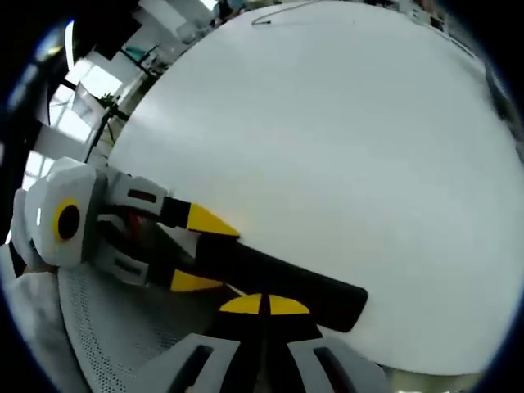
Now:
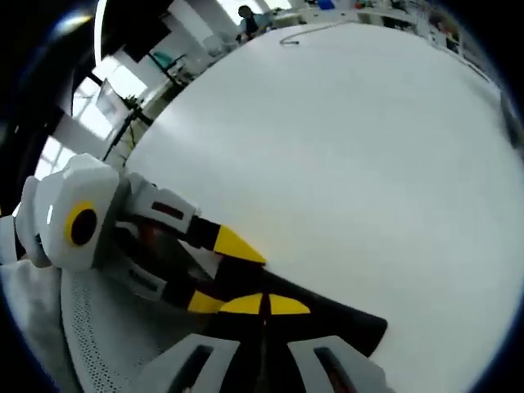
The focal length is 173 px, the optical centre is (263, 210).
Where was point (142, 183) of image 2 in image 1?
[118, 175]
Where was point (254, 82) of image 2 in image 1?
[224, 64]
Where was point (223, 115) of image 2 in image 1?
[195, 100]
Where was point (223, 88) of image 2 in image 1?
[195, 74]
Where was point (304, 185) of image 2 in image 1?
[273, 156]
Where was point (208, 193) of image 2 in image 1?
[184, 176]
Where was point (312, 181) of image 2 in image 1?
[280, 152]
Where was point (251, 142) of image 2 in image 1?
[222, 122]
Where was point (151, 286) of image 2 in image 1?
[135, 271]
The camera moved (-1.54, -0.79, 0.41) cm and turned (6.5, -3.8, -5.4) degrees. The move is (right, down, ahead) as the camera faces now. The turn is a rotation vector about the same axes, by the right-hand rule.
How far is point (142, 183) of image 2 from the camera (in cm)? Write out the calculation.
Match in image 1: (118, 175)
Lens distortion: too large to triangulate
Depth ≈ 10.5 cm
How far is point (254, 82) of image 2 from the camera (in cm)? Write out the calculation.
Match in image 1: (224, 64)
Lens distortion: too large to triangulate
Depth ≈ 31.2 cm
